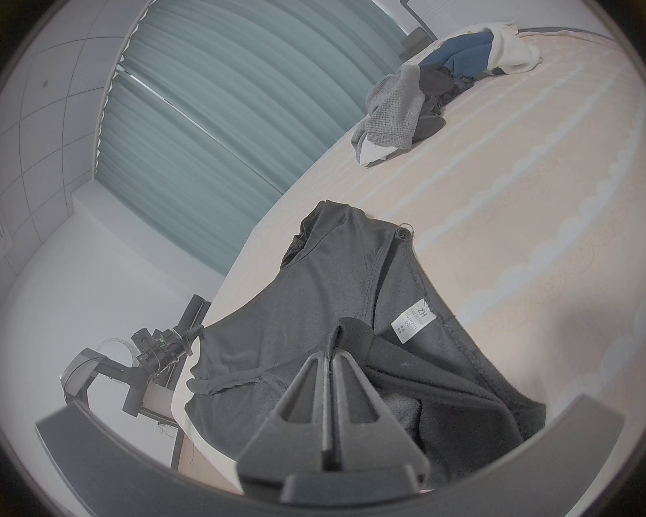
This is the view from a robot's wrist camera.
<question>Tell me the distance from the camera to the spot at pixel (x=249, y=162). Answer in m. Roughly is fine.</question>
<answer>1.5</answer>
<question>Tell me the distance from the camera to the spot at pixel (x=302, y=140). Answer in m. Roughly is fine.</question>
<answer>1.3</answer>
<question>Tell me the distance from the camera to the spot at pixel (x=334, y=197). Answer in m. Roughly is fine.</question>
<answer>0.4</answer>
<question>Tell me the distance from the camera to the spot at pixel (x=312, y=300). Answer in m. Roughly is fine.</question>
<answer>0.2</answer>
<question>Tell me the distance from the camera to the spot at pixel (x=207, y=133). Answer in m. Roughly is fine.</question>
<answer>1.2</answer>
